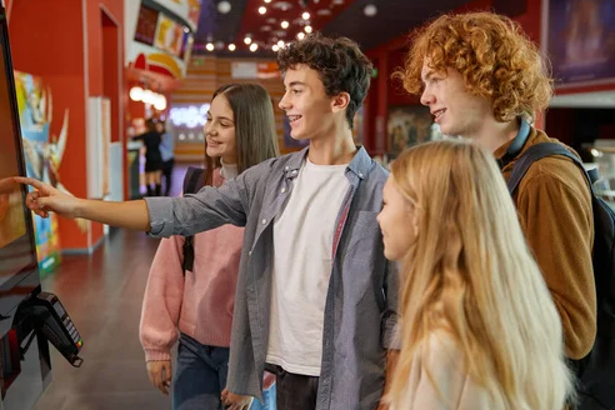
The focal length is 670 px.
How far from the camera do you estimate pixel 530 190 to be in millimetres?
1374

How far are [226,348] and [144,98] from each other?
40.5 feet

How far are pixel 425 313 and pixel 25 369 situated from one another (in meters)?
0.93

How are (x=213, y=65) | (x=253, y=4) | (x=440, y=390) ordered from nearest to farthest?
(x=440, y=390) < (x=253, y=4) < (x=213, y=65)

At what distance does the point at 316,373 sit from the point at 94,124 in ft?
21.6

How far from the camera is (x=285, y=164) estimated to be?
175cm

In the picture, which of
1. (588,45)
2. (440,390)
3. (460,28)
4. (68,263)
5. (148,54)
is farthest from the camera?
(148,54)

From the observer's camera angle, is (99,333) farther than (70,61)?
No

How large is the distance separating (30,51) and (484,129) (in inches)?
260

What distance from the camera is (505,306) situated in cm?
109

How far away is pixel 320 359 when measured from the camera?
63.7 inches

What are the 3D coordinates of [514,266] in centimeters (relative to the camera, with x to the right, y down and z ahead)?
(34, 10, 111)

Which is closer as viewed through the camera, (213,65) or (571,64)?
(571,64)

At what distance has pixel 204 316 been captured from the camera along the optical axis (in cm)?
202

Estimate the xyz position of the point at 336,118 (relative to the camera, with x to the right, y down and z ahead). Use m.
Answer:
(0.07, -0.22, 1.71)

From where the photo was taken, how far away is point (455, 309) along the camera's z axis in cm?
107

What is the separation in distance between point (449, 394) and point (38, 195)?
102cm

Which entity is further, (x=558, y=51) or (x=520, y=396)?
(x=558, y=51)

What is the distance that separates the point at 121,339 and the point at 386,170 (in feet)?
10.9

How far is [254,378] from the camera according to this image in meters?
1.74

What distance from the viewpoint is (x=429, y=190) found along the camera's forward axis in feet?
3.70

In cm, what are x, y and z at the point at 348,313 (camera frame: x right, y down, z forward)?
(9, 25, 154)

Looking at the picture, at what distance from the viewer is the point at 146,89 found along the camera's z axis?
1413cm
